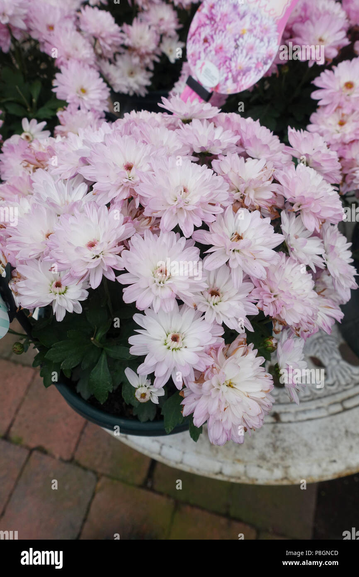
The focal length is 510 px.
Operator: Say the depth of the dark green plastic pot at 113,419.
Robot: 48.6cm
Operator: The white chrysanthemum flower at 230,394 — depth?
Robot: 36.9cm
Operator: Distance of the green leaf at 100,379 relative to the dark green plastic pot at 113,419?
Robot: 7.7cm
